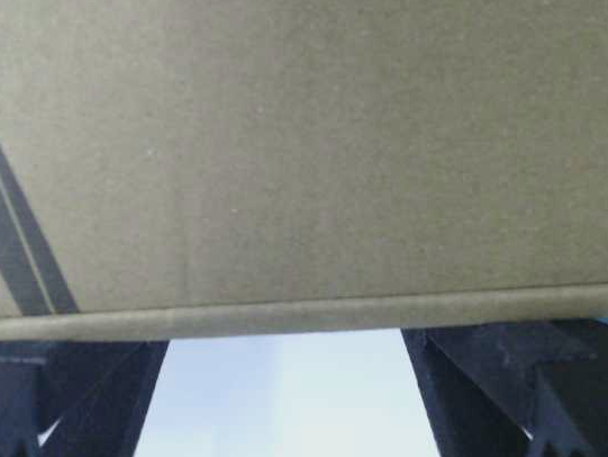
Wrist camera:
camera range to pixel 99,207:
0.091 m.
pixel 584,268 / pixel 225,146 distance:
0.052 m.
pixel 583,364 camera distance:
0.090 m.
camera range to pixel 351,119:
0.087 m.
